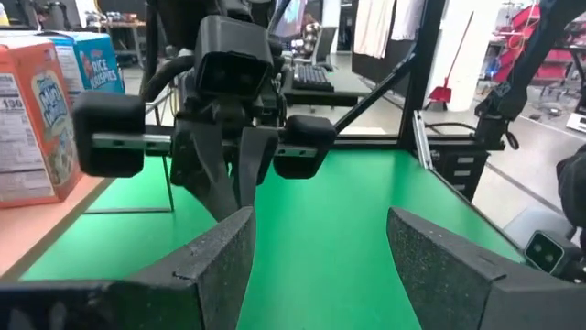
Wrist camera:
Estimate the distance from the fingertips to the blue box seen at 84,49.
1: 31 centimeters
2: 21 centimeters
1: 31 centimeters
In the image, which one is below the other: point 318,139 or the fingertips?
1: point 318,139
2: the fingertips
2: the fingertips
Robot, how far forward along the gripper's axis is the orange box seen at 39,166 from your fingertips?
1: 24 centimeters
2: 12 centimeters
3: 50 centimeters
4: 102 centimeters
2: 12 centimeters
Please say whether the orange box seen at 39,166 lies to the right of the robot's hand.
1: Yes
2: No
2: No
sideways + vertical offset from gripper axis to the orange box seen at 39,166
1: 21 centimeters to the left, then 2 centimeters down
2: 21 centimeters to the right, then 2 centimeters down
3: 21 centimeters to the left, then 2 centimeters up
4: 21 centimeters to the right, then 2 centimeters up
1: 21 centimeters to the left, then 2 centimeters down
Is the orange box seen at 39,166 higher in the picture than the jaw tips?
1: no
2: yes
2: yes
